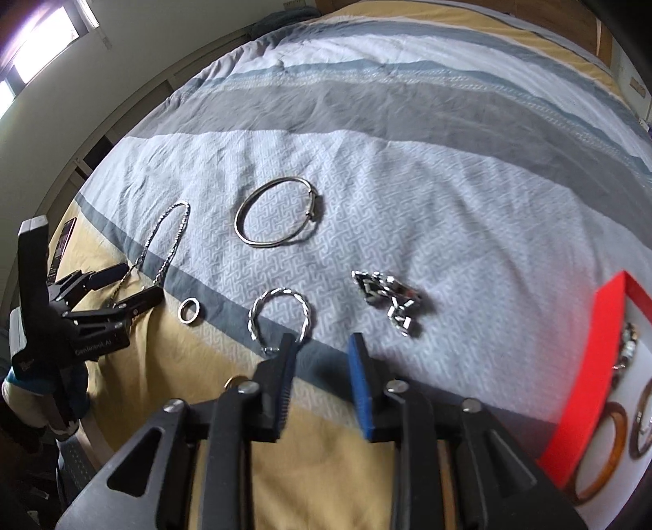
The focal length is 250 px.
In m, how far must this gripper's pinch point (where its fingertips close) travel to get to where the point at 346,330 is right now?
0.014

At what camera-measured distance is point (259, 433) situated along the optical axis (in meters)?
0.062

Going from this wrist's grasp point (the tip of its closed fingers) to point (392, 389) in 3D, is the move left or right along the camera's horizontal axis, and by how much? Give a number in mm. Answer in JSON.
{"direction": "right", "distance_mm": 23}

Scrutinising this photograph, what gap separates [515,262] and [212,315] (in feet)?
0.665

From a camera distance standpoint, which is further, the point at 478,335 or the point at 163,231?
the point at 163,231

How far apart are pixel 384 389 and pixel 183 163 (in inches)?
12.95

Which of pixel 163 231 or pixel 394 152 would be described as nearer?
pixel 394 152

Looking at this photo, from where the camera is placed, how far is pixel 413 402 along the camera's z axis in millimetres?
69

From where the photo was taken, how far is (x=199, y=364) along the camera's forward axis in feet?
0.480

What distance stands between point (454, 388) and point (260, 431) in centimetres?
9.4

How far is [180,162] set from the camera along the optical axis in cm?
26.8

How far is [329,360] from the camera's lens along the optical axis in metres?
0.129

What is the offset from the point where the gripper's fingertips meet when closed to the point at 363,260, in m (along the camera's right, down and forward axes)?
(0.023, -0.045, 0.019)

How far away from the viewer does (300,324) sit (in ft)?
0.466

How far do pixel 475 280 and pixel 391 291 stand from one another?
5.1cm

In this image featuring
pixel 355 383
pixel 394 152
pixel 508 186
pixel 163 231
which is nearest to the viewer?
pixel 355 383

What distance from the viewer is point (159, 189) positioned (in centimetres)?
24.9

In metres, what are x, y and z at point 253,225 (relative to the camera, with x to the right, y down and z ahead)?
(-0.053, -0.038, 0.184)

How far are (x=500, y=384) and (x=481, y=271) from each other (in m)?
0.065

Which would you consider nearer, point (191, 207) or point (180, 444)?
point (180, 444)

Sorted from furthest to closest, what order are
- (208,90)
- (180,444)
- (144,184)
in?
1. (208,90)
2. (144,184)
3. (180,444)

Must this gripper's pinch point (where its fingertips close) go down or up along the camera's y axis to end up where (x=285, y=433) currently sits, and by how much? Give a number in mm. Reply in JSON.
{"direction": "down", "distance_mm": 51}

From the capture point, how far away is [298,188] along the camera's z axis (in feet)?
0.621

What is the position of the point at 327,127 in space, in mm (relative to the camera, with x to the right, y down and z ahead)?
(5, -148, 222)

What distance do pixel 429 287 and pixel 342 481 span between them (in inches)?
4.56

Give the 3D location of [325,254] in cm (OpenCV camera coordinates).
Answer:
(0.2, -1.2, 15.7)

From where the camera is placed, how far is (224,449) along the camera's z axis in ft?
0.160
